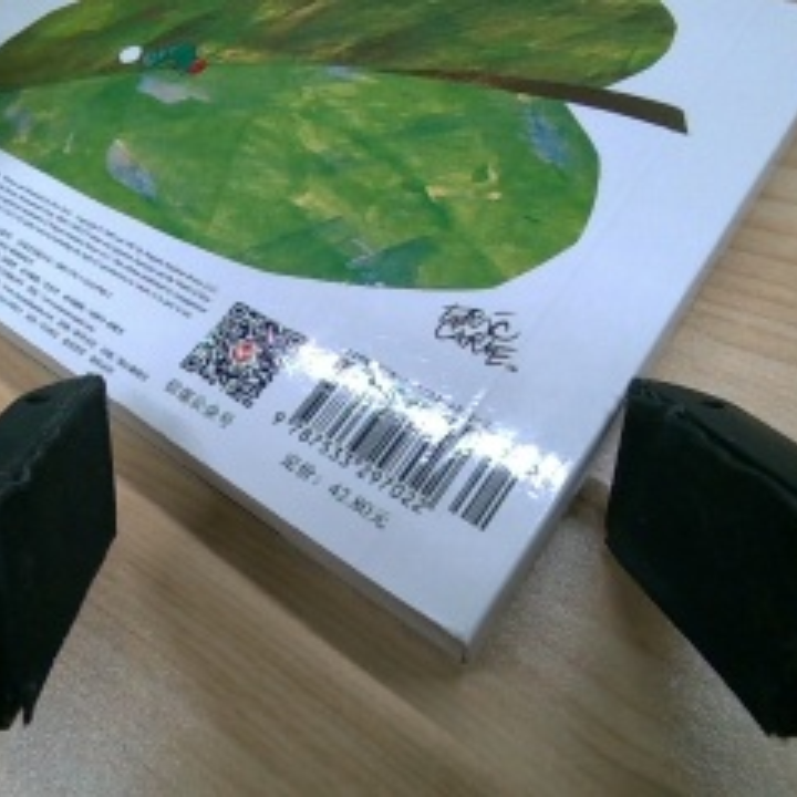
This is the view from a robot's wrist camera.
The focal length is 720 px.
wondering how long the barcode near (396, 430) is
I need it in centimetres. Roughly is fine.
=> ~3 cm
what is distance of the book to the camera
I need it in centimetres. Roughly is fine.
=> ~11 cm
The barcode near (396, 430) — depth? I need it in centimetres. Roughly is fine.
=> ~9 cm
